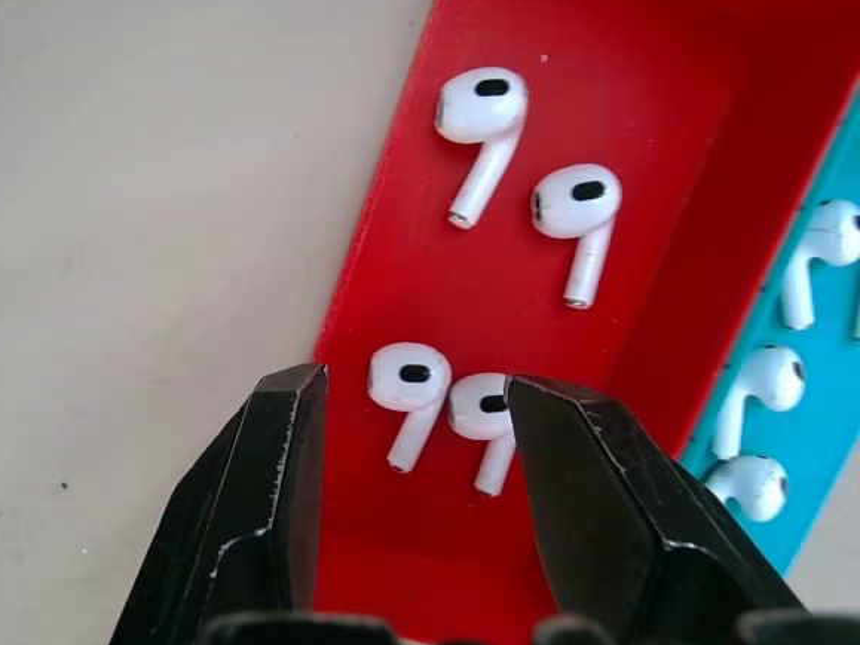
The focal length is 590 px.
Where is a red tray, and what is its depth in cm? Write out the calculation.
Position in the image: (709, 98)
Endpoints: (358, 224), (728, 350)
Apparent size = √((728 − 358)² + (350 − 224)²) = 391 px
Actual size ≈ 7.8 cm
Distance = focal length × actual size / apparent size = 590 × 7.8 / 391 = 11.8 cm
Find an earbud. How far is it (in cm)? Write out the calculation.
Position in the image: (578, 199)
Endpoints: (534, 222), (609, 242)
Apparent size = √((609 − 534)² + (242 − 222)²) = 78 px
Actual size ≈ 1.7 cm
Distance = focal length × actual size / apparent size = 590 × 1.7 / 78 = 12.9 cm
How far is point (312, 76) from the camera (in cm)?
12.1
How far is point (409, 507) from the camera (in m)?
0.14
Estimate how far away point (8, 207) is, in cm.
12.1
